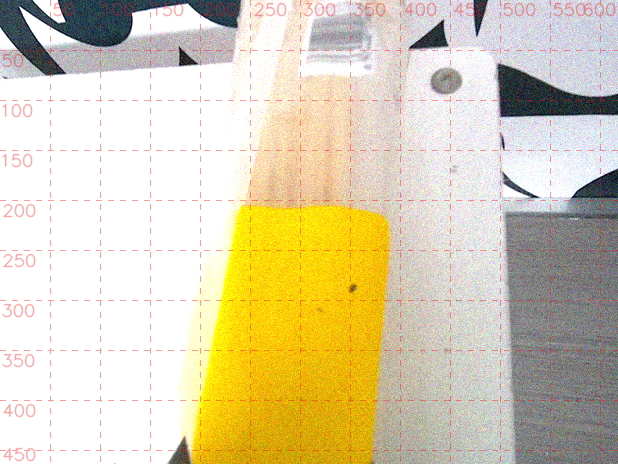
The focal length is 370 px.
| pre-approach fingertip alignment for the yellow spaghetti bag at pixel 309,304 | 0.009 m to the right / 0.038 m up |
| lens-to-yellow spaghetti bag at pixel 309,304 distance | 0.083 m |
